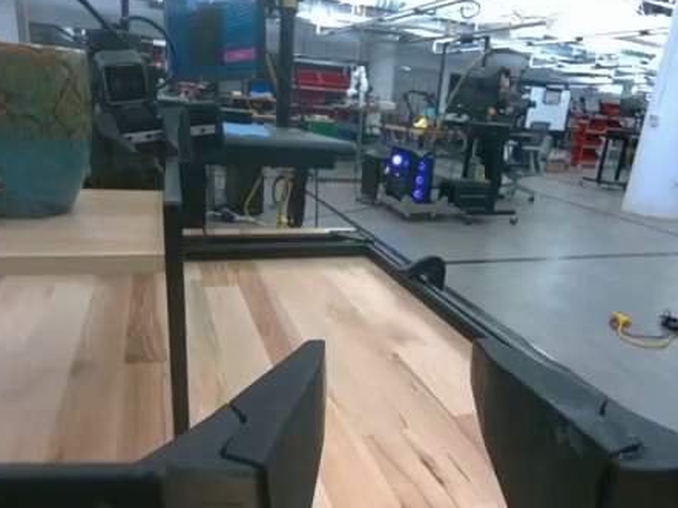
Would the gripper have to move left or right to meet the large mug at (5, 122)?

Should be left.

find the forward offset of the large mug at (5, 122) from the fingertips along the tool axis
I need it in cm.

21 cm in the pointing direction.

